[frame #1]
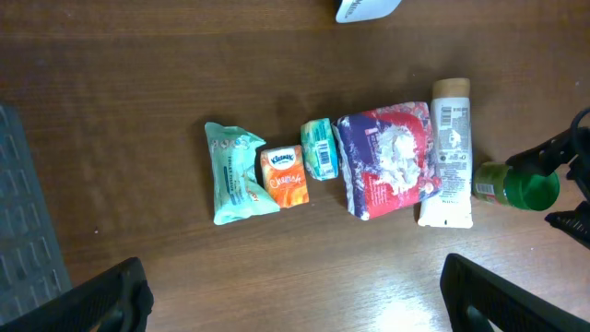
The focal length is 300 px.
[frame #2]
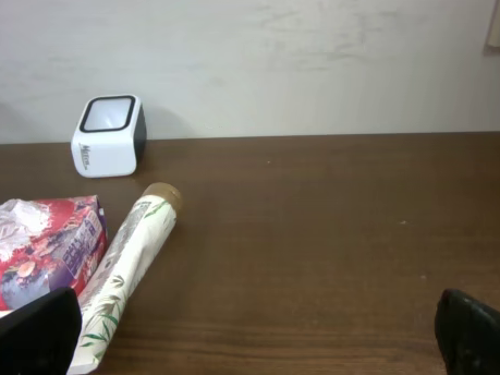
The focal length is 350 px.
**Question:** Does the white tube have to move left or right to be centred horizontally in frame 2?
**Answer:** right

